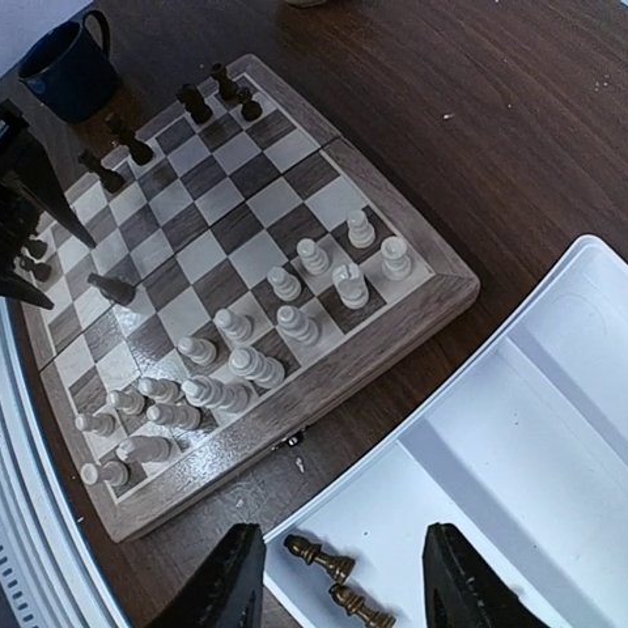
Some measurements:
Q1. how far do I still have to push forward to be even with the square checkered wooden chessboard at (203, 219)
Tell me briefly.
A1. 23.3 cm ahead.

Q2. how far left-right is the square checkered wooden chessboard relative to the hand
Tell me briefly.
A2. Something like 9.5 cm to the left.

Q3. Sideways distance, fingertips to the white two-compartment plastic tray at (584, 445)? Tell me briefly.
A3. Best guess: 14.5 cm to the right.

